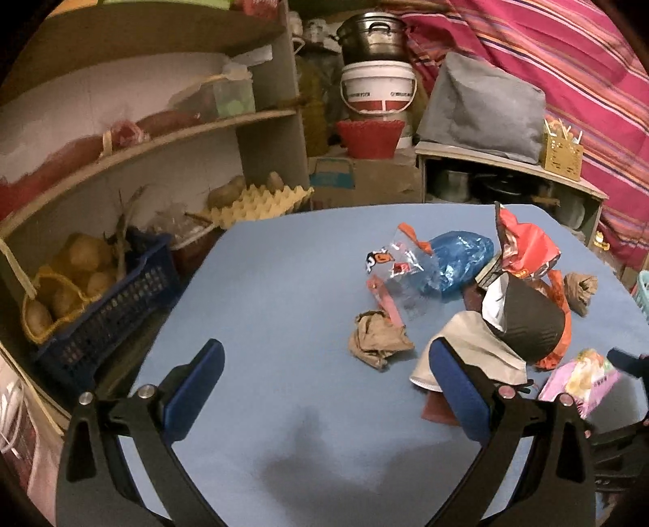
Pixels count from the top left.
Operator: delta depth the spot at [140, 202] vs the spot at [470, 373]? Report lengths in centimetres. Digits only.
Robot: 42.2
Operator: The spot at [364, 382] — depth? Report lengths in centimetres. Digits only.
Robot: 19.2
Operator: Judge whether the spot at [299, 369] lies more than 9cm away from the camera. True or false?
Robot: true
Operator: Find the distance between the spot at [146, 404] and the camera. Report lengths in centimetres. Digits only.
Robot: 5.5
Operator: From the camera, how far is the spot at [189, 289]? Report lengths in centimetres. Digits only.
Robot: 33.2
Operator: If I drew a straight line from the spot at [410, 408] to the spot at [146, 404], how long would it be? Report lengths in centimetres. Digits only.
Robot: 18.0
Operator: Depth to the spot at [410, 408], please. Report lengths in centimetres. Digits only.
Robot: 16.5
